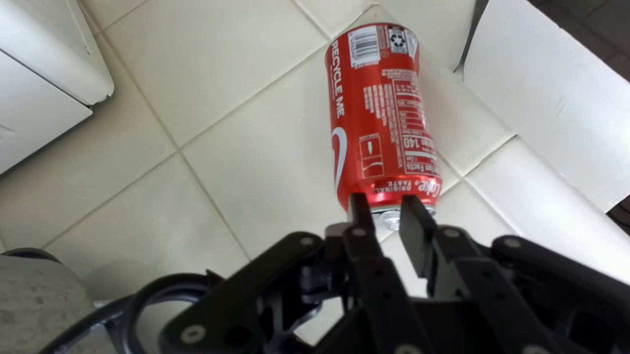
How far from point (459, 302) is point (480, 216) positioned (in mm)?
168

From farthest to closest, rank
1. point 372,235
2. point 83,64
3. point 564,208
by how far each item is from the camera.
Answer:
1. point 83,64
2. point 564,208
3. point 372,235

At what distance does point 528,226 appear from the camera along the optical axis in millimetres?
240

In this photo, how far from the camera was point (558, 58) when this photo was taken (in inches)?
14.87

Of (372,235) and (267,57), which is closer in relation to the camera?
(372,235)

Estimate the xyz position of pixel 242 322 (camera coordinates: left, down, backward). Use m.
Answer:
(0.018, 0.035, -0.087)

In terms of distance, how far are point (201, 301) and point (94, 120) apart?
0.292 m

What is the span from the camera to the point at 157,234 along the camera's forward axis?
0.278 m

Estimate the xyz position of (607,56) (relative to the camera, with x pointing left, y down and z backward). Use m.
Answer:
(-0.980, -0.413, -1.225)

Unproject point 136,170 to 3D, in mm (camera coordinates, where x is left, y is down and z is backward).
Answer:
(149, -6, -298)

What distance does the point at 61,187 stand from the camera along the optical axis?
30.4cm

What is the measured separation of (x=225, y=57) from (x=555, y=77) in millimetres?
331

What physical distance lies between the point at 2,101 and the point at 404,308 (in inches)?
11.10

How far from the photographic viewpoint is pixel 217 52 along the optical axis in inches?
12.51

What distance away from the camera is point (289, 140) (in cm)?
28.4

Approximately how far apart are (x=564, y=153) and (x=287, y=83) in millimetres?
273

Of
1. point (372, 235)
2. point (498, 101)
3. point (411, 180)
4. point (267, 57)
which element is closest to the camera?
point (372, 235)

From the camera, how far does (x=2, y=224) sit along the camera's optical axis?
0.301 meters

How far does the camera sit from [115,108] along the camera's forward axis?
0.318 m

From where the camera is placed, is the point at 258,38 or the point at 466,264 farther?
the point at 258,38

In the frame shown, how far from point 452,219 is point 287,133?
0.453 ft

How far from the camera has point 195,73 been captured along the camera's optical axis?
1.035 ft

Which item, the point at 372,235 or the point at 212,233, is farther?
the point at 212,233
